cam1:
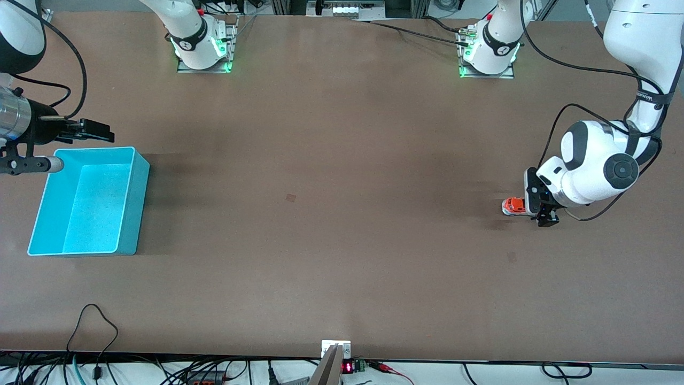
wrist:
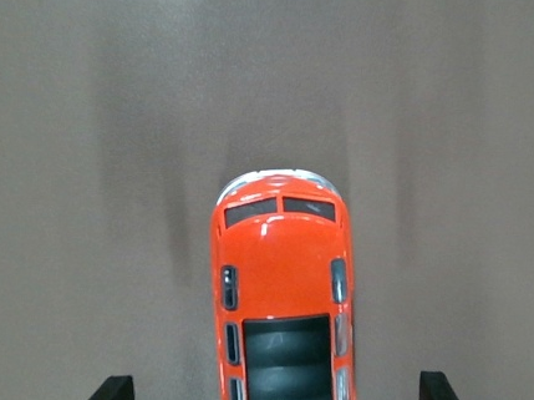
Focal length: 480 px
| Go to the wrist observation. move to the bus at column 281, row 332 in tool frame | right: 0.1 inches, up: 0.9 inches, back: 0.6 inches |
